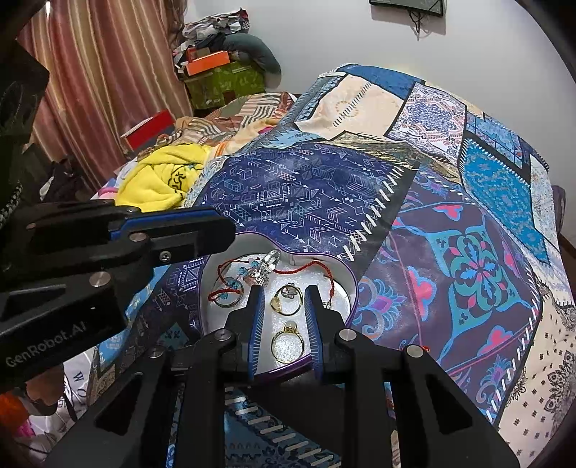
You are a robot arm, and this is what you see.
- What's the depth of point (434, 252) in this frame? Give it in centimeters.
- around 14.6 cm
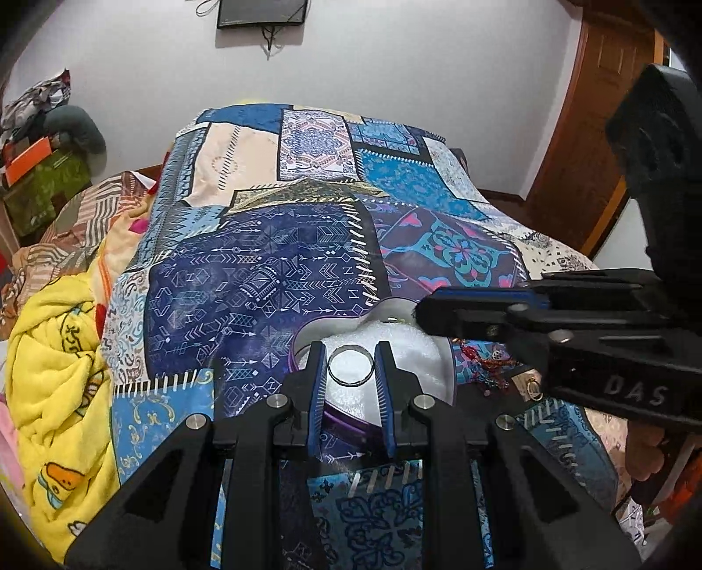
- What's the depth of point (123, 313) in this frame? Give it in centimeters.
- around 18.5 cm
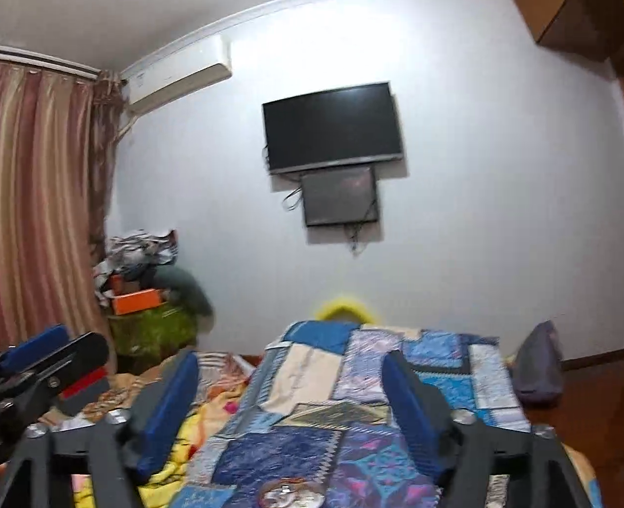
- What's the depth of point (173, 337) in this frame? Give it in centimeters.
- around 166.1 cm
